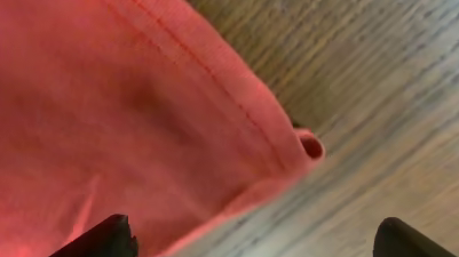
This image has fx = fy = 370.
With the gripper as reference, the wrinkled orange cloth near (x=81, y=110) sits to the left.
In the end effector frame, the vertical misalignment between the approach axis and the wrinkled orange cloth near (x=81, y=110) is 22 mm up.
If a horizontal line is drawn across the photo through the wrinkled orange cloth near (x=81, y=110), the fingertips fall below it.
